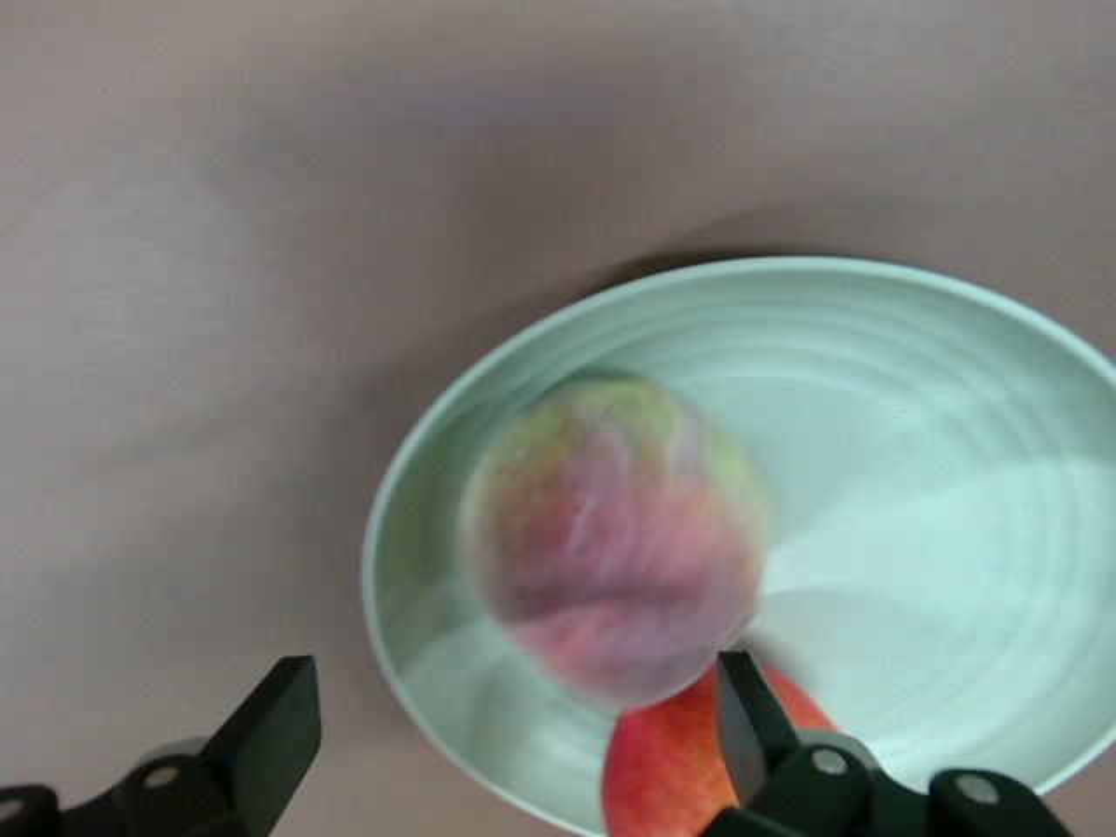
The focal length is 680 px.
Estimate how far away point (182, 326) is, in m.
0.19
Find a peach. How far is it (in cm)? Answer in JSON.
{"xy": [614, 527], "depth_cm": 15.3}
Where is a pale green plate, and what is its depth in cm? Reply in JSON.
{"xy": [928, 428], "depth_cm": 17.9}
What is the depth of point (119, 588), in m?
0.25
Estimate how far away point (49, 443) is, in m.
0.22
